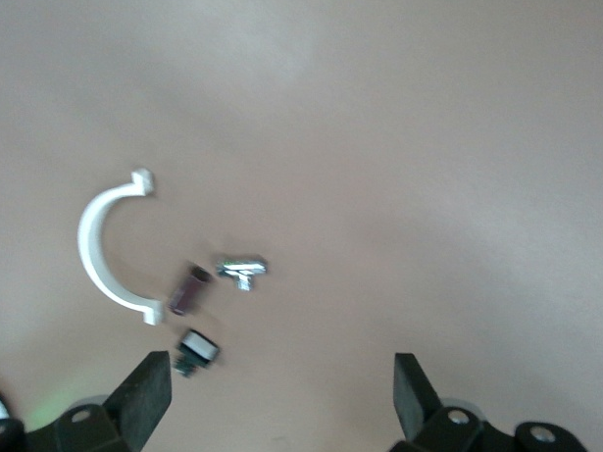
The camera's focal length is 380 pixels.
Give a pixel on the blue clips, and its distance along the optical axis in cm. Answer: I don't see the blue clips anywhere in the frame.
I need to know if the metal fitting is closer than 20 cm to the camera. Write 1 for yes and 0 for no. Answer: 0
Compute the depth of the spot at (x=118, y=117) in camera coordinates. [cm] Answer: 46.6 cm.
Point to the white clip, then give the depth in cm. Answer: (x=90, y=240), 49.2 cm
